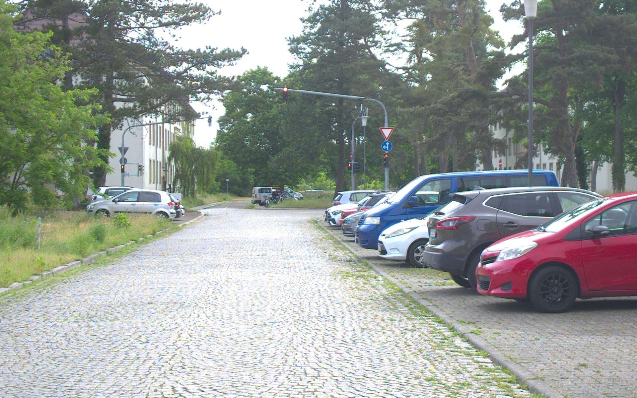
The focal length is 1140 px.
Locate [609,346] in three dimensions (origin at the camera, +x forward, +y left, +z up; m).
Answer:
(11.26, -2.90, -1.49)

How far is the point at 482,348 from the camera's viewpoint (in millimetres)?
11422

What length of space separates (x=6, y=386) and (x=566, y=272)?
768 cm

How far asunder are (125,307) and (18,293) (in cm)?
338

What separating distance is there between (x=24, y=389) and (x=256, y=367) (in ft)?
6.51

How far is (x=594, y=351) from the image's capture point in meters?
11.0

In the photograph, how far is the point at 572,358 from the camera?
10.5 meters

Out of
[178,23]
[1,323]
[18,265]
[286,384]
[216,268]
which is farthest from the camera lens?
[178,23]

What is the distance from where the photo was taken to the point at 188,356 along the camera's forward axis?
10221mm

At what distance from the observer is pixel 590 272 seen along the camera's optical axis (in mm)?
14052

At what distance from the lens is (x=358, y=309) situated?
47.7ft

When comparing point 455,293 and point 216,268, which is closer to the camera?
point 455,293

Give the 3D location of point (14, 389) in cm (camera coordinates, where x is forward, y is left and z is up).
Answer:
(849, 225, -144)

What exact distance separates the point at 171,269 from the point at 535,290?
31.2ft

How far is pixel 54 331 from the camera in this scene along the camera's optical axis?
485 inches

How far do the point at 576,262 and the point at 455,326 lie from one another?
1.89 metres

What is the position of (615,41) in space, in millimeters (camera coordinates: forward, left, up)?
(49295, -12956, 6600)

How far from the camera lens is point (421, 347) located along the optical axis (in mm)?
11223

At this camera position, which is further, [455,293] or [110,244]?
[110,244]

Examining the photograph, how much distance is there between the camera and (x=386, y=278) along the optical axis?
20590mm

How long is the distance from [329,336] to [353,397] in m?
3.37

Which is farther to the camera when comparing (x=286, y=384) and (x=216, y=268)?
(x=216, y=268)

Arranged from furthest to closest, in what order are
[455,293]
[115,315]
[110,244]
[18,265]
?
[110,244], [18,265], [455,293], [115,315]
